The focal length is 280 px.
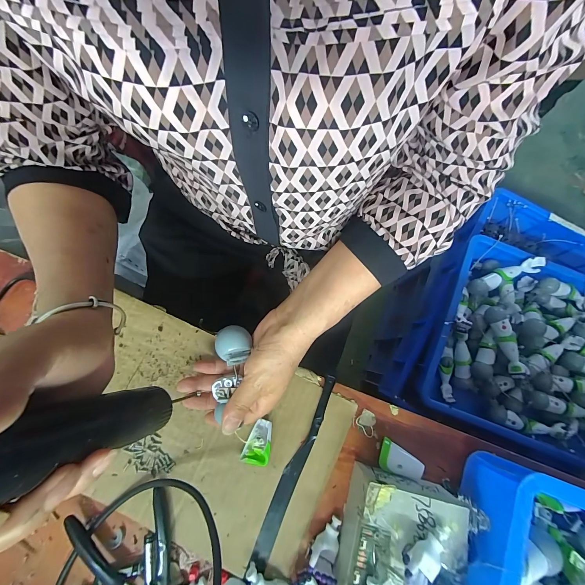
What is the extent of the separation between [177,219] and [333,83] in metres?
0.34

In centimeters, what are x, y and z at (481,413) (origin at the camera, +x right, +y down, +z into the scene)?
(39.3, 25.2, 58.7)

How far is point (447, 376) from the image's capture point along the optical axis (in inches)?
23.76

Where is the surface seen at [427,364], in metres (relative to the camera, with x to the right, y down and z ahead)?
(0.280, 0.150, 0.586)

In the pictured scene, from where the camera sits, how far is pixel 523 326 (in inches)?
22.16

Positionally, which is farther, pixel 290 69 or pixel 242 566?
pixel 242 566

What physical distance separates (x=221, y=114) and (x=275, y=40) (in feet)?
0.15

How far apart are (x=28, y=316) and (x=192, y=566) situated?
0.31m

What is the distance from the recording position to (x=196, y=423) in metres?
0.30

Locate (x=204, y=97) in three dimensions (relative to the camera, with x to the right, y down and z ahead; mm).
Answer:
(-48, -107, 155)

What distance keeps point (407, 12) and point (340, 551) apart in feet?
1.31

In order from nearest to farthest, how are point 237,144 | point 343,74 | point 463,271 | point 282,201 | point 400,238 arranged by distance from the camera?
point 343,74 → point 237,144 → point 282,201 → point 400,238 → point 463,271

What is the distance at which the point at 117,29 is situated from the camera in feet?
0.43

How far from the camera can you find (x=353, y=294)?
0.842 feet

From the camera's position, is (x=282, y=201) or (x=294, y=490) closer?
(x=282, y=201)

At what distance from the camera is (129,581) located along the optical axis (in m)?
0.27

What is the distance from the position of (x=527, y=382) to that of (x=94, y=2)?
2.545 feet

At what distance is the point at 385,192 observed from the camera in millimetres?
267

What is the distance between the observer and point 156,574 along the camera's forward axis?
261 mm

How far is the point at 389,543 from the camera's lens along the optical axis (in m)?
0.24

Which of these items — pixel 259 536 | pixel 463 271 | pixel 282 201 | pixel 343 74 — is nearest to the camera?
pixel 343 74

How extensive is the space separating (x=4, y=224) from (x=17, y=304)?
319 millimetres

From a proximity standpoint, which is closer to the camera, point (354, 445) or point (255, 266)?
point (354, 445)
